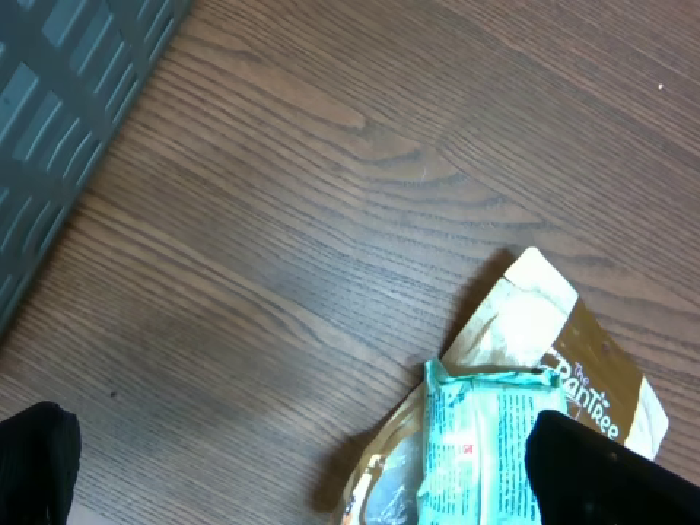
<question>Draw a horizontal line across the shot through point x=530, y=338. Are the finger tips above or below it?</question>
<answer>below</answer>
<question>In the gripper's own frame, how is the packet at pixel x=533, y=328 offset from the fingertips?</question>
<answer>0.132 m right, then 0.078 m down, then 0.153 m forward</answer>
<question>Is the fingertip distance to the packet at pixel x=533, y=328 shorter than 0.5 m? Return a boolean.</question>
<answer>true</answer>
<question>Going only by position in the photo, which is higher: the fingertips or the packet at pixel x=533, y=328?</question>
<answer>the packet at pixel x=533, y=328</answer>
